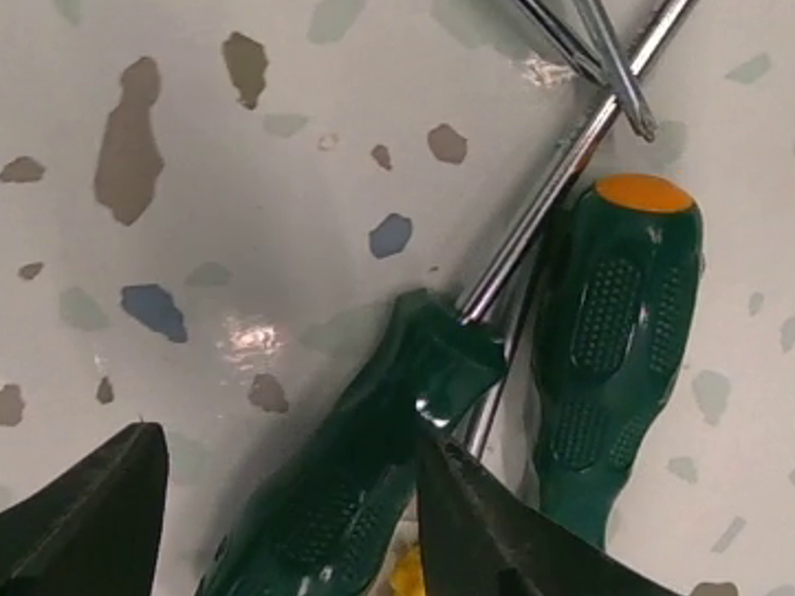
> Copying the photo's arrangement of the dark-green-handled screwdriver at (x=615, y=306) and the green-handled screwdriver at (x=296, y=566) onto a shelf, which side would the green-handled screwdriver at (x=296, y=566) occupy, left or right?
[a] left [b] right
a
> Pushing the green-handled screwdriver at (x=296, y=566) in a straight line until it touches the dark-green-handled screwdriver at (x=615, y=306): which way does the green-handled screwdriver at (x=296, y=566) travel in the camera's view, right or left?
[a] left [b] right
b
